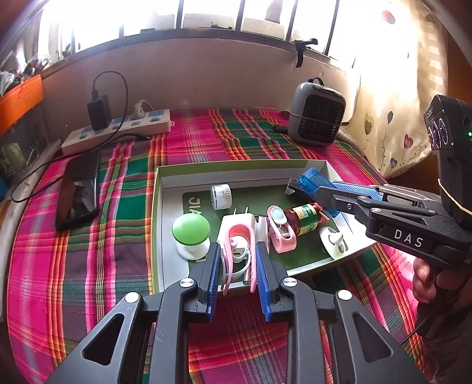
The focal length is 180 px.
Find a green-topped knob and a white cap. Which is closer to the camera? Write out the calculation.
Green-topped knob: at (191, 229), depth ≈ 14.9 cm
White cap: at (221, 196), depth ≈ 19.1 cm
Compare the depths: 14.9 < 19.1
Answer: green-topped knob
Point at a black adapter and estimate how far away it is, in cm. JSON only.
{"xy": [100, 112], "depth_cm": 25.1}
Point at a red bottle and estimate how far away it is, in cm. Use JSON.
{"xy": [304, 220], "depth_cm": 17.6}
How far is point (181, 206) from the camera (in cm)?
20.5
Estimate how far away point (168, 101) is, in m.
0.376
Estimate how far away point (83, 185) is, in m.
0.195
